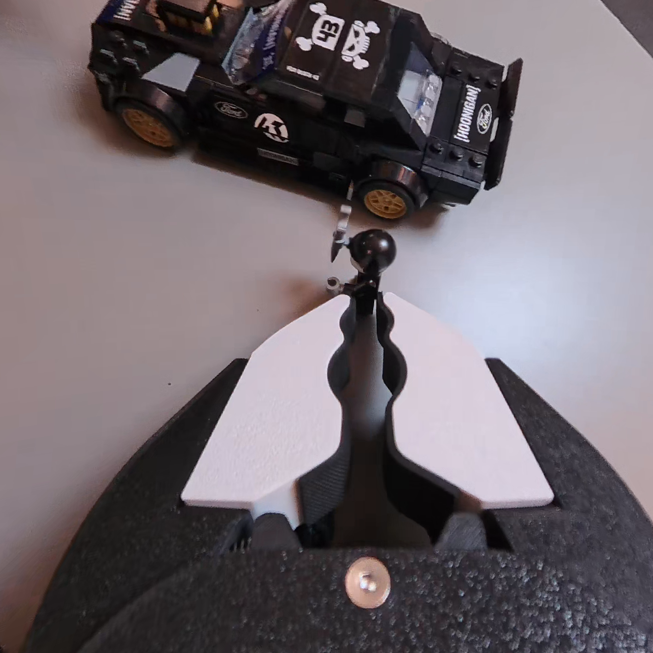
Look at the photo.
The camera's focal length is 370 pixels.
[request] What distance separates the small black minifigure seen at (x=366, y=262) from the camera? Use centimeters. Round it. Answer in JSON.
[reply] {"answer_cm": 12}
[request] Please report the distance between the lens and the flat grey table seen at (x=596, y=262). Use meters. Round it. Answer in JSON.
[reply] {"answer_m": 0.16}
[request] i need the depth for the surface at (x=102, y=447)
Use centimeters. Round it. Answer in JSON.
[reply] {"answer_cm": 14}
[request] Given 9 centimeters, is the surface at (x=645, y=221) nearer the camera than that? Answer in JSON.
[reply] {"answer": false}
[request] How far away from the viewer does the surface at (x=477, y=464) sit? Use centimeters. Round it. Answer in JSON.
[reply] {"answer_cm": 7}
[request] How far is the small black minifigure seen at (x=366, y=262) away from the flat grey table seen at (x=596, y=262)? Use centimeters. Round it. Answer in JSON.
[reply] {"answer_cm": 12}
